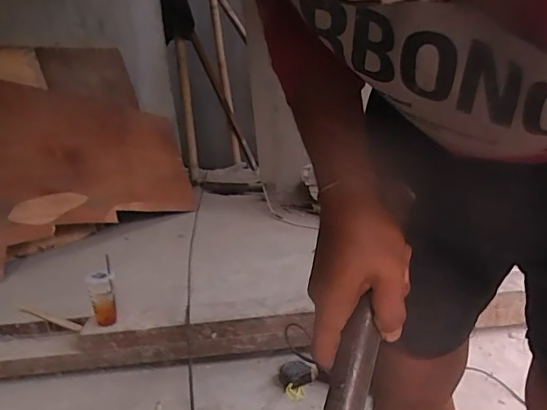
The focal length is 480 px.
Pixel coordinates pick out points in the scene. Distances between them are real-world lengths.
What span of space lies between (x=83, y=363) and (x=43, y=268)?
1.03 m

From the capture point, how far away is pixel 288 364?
4.277 ft

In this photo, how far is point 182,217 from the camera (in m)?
2.73

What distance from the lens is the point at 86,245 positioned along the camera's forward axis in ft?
8.12

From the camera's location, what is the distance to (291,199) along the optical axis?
288.1 centimetres

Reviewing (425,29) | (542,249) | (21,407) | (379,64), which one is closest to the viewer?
(425,29)

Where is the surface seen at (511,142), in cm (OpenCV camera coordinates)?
(13.5, -3.5, 27.2)

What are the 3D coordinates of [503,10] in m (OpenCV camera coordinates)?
(0.097, -0.082, 0.202)

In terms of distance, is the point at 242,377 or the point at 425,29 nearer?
the point at 425,29

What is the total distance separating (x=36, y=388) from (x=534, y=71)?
148.1 cm

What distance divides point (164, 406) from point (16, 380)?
47.4cm

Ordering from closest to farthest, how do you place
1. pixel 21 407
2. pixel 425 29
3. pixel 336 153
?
pixel 425 29 → pixel 336 153 → pixel 21 407

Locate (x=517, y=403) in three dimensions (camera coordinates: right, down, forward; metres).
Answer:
(0.576, 0.469, 1.128)

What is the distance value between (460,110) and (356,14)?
0.08 meters

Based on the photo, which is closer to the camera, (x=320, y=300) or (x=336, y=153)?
(x=320, y=300)

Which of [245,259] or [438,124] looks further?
[245,259]

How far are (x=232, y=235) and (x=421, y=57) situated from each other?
2.31 m

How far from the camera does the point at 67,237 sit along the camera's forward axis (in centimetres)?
252.4

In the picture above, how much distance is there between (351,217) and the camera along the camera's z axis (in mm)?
373

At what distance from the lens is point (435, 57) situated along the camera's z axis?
24.7 centimetres

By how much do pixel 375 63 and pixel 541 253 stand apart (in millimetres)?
316

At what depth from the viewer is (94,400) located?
4.269 ft

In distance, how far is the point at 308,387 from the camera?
4.084 feet
